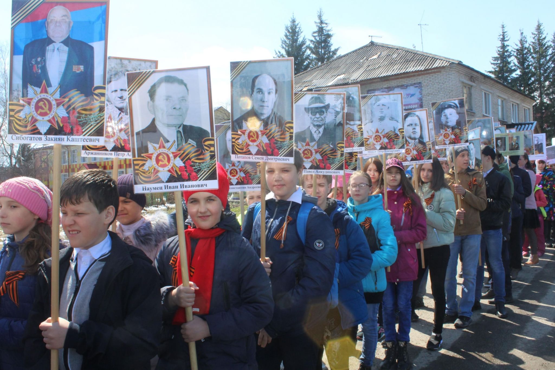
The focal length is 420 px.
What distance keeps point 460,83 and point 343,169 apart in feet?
86.9

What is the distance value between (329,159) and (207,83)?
1.89m

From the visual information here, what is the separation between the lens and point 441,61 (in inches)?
1057

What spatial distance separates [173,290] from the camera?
2260 mm

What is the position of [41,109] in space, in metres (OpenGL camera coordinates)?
(-1.26, 0.40, -2.21)

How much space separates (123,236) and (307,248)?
4.70ft

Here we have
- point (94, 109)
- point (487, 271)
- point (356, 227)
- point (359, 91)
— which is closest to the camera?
point (94, 109)

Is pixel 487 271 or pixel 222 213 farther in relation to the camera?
pixel 487 271

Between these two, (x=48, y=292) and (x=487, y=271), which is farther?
(x=487, y=271)

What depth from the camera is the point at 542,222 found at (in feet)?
31.2

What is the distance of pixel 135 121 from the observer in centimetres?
235

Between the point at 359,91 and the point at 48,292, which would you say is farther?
the point at 359,91

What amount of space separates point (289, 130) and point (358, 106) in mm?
1939

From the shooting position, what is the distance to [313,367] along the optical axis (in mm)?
2867

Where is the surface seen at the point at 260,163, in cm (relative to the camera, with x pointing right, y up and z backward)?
(-13, 17, -319)

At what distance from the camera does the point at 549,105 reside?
49.5 metres

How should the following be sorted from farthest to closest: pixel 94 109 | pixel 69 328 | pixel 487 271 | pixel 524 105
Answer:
pixel 524 105 > pixel 487 271 > pixel 94 109 > pixel 69 328

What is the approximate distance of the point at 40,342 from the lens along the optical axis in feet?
6.72

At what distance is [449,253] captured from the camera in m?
4.91

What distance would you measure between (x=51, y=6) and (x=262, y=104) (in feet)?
4.75

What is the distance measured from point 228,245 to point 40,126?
3.91 ft

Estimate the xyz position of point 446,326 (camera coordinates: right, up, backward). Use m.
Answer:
(2.18, -1.82, -5.36)

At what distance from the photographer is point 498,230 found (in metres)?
5.89
